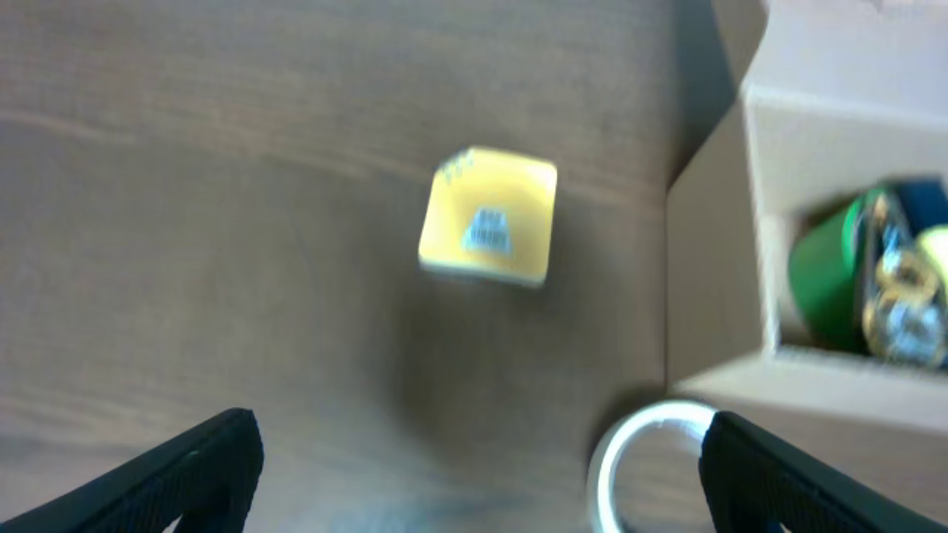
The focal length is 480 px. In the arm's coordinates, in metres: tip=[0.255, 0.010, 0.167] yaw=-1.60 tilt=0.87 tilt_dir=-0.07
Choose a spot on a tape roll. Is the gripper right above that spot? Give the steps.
Tape roll: pixel (824, 261)
Going straight down, the gripper lands at: (455, 461)
Gap right in the picture ~ 0.206 m
Gap up in the picture ~ 0.108 m
Picture right, in the arm's axes = (cos(yaw), sin(yaw)) = (cos(-1.60), sin(-1.60)) = (-0.029, -1.000)
Picture up, in the arm's axes = (-sin(yaw), cos(yaw)) = (1.000, -0.029)
Move = gap right * picture right + gap up * picture up = 0.206 * (-0.029, -1.000) + 0.108 * (1.000, -0.029) = (0.102, -0.209) m
Target = tip + move = (0.255, 0.010) + (0.102, -0.209) = (0.357, -0.199) m
Distance to move = sqrt(0.102**2 + (-0.209)**2) = 0.233 m
Lined up (within 0.02 m)? 0.233 >= 0.02, so no
